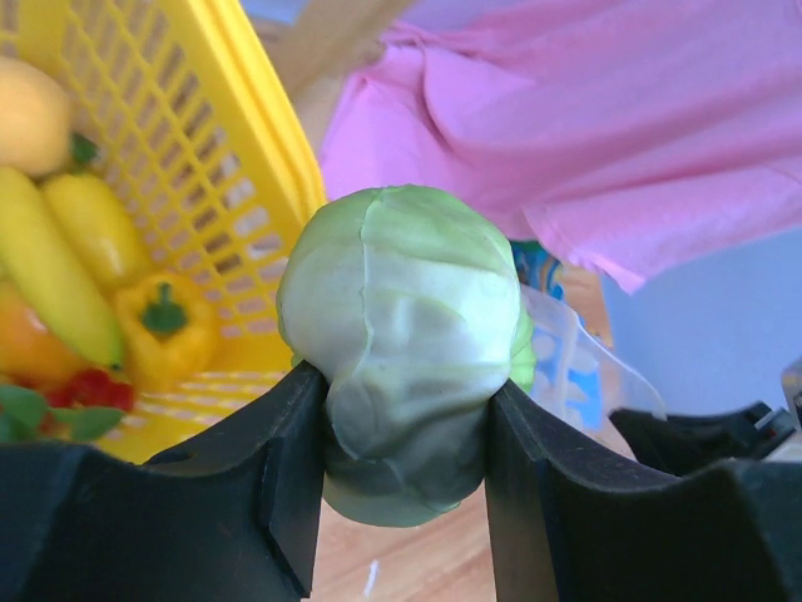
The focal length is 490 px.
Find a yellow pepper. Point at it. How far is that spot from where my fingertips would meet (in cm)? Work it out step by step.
Where the fingertips would meet: pixel (406, 366), depth ≈ 14.9 cm
Yellow pepper: pixel (168, 322), depth ≈ 32.5 cm
Forward = object depth - fingertip depth = 32.5 - 14.9 = 17.6 cm
Right of the fingertips ≈ -16.0 cm
Down from the fingertips ≈ -0.7 cm
Distance = √(forward² + right² + down²) = √(17.6² + (-16.0)² + (-0.7)²) = 23.8 cm
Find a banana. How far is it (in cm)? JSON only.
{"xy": [48, 275], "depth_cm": 28.2}
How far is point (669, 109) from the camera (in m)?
0.433
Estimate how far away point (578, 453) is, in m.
0.078
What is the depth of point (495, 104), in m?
0.595
